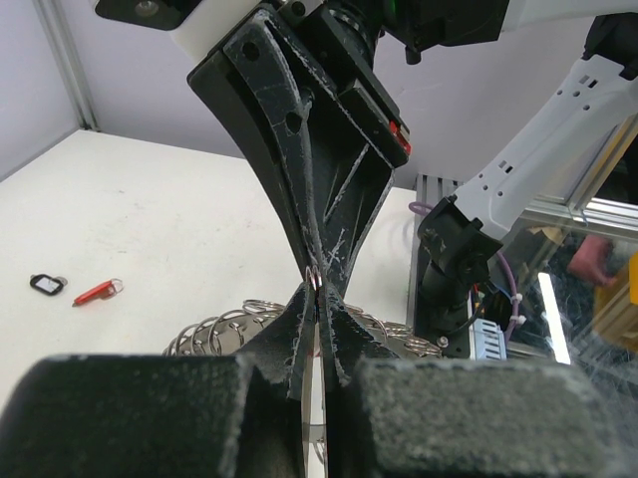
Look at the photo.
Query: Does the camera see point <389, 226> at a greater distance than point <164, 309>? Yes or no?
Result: Yes.
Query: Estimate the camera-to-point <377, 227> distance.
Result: 64.7 centimetres.
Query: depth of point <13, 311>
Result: 48.0 centimetres.
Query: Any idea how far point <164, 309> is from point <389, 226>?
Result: 36.6 centimetres.
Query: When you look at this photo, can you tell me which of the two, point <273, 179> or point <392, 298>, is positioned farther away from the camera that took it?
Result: Point <392, 298>.
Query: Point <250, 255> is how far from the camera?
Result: 58.1 centimetres.
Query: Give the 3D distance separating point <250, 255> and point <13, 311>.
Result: 30.3 centimetres.
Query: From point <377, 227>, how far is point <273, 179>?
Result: 48.1 centimetres.
